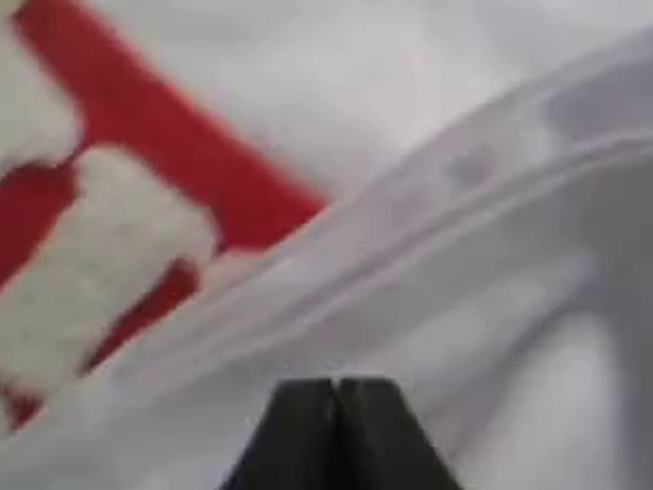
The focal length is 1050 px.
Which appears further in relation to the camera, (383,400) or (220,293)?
(220,293)

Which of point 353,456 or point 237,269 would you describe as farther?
point 237,269

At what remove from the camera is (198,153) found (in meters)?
0.15

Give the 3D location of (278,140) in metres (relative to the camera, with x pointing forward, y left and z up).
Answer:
(0.150, 0.007, 0.015)

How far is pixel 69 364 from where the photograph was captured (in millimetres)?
159

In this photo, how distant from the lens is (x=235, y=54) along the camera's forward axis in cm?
15.0

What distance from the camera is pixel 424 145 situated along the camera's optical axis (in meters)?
0.14

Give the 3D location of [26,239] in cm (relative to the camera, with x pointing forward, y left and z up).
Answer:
(15.2, 4.3, 0.1)

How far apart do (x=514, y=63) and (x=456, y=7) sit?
0.040ft

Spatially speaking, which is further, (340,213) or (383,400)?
(340,213)

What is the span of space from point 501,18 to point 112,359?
77mm

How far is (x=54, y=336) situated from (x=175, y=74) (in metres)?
0.04

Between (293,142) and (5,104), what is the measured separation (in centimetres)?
4.2

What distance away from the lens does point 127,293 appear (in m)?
0.15

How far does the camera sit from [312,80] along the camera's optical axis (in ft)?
0.50

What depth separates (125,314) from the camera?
0.512ft

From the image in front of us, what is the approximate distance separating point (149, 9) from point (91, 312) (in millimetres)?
45

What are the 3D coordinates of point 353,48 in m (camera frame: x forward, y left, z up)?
(0.153, -0.004, 0.029)

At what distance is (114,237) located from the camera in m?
0.15

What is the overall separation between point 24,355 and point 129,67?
4.6 cm

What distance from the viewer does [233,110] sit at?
0.491ft
